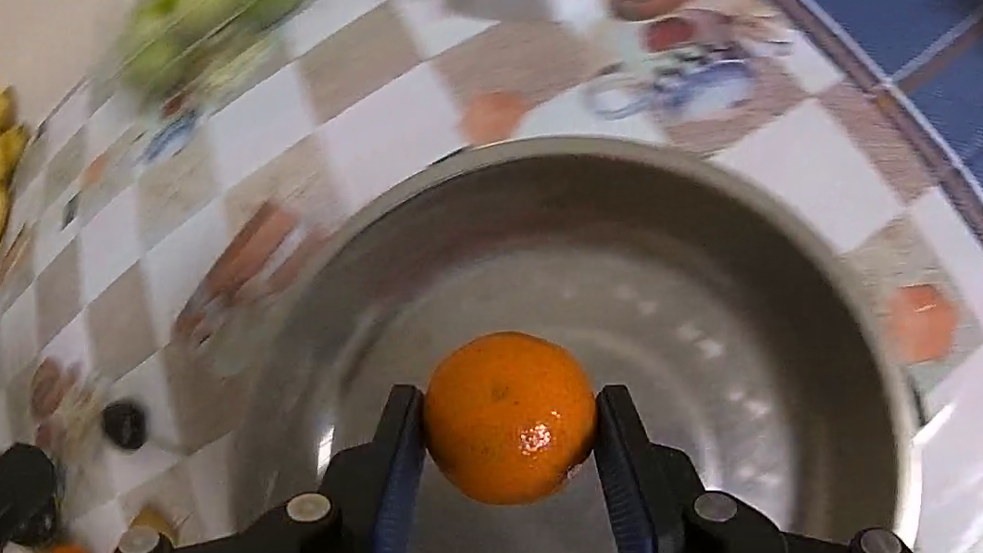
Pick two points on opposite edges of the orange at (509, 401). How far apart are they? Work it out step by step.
Physical size ≈ 3.4 cm
Edges: (509, 332), (509, 504)
Size in pixels = 504 - 332 = 172 px
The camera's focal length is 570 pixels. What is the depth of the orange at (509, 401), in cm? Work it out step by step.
Distance = focal length · physical size / size in pixels = 570 · 3.4 / 172 = 11.3 cm
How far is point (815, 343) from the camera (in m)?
0.166
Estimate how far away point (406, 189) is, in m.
0.211
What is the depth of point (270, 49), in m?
0.316
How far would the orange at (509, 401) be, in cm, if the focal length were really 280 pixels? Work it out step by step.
Distance = focal length · physical size / size in pixels = 280 · 3.4 / 172 = 5.5 cm
